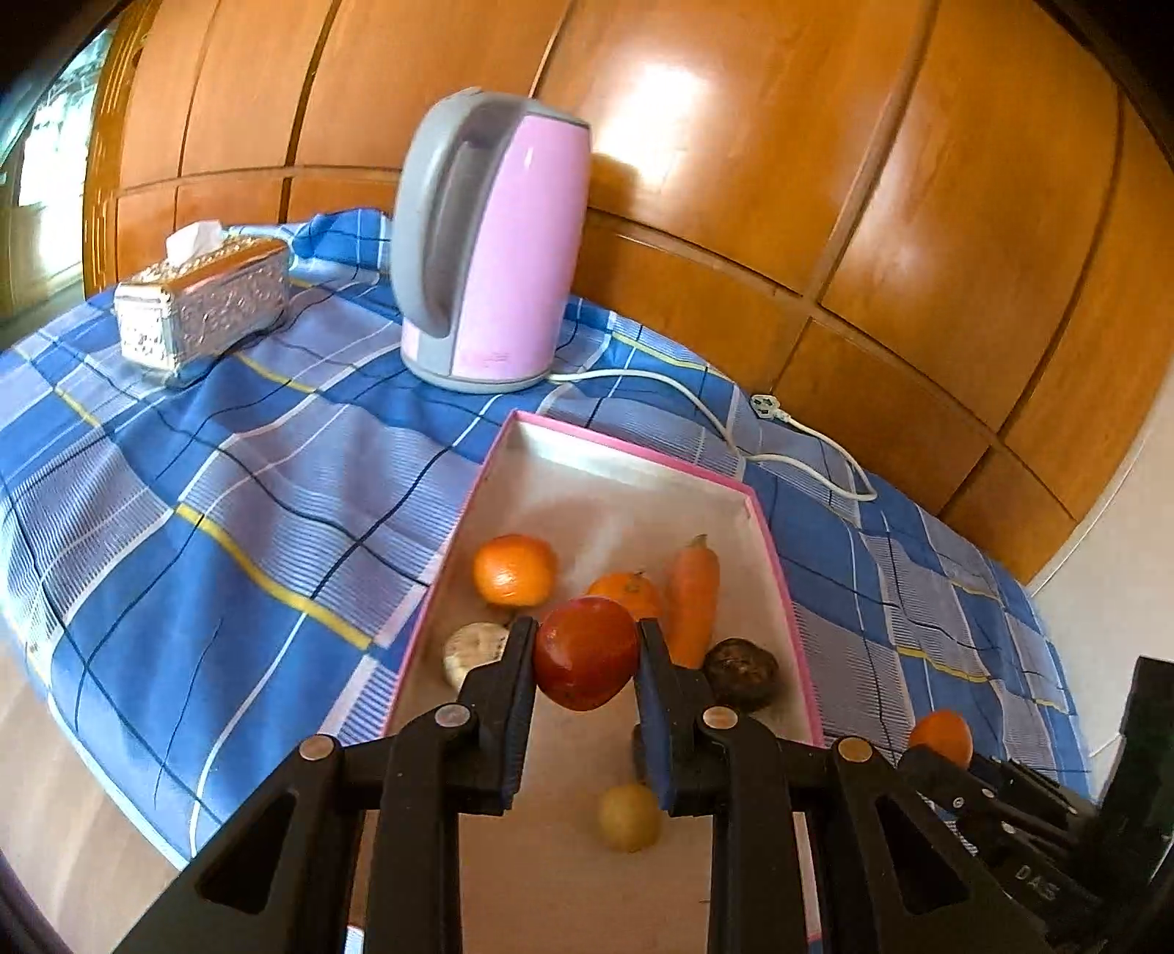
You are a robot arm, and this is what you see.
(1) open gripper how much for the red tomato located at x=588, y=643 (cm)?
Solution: Something like 2.6 cm.
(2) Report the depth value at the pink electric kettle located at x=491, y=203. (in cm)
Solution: Roughly 25.0 cm from the viewpoint.
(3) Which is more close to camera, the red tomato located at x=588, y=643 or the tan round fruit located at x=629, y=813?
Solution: The red tomato is the nearer one.
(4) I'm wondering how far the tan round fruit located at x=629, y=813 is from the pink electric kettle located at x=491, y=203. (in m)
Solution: 0.347 m or so.
